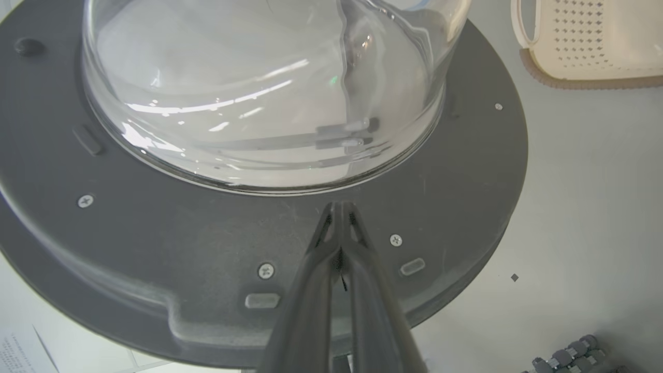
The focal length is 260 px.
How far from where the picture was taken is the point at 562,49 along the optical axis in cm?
43.2

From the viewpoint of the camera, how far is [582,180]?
0.428 m

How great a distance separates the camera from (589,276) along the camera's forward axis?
42.5 cm

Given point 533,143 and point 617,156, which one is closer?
point 617,156

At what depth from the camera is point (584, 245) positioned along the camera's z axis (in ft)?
1.418

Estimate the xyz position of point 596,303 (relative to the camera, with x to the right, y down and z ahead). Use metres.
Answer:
(0.452, 0.170, 0.414)

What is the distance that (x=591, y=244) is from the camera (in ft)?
1.379

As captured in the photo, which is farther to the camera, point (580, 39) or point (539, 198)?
point (539, 198)

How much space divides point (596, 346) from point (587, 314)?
0.169ft

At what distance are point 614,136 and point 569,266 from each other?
234 mm

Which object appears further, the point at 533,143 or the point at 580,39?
the point at 533,143

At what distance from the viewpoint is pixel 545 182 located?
49.6cm

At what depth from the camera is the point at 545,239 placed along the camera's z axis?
503 millimetres

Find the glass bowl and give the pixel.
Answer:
[259, 94]

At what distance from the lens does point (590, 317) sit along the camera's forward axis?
41.9cm

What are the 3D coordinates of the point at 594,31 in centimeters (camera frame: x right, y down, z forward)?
(41.6, -27.1, 37.8)

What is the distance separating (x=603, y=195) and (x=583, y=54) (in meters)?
0.233
